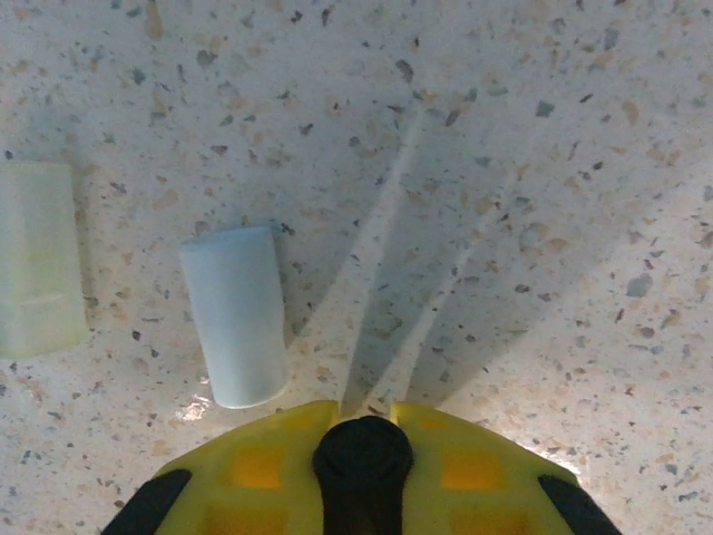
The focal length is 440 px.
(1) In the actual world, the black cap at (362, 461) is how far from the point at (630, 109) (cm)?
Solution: My estimate is 7.6 centimeters.
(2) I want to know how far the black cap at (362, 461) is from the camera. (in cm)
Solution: Approximately 7.1 centimeters.
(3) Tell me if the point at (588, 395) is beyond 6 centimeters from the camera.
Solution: Yes
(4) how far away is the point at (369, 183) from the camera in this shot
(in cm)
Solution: 8.2 centimeters, roughly.
